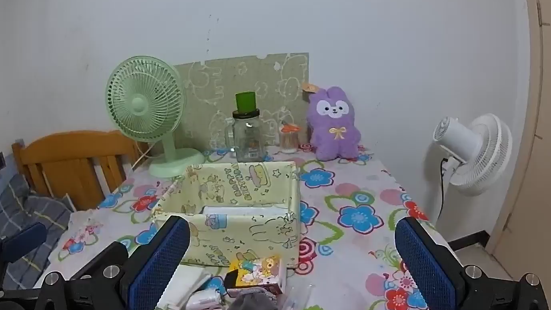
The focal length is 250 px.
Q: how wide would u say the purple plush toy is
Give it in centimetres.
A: approximately 11.8 cm
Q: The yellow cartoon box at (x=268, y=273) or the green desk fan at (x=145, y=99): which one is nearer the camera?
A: the yellow cartoon box
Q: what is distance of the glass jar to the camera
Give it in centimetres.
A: approximately 61.8 cm
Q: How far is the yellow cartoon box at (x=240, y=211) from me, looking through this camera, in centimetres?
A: approximately 42.4 cm
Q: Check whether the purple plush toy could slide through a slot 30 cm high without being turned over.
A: yes
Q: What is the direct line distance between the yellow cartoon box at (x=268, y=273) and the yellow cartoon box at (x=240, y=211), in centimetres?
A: approximately 17.2 cm
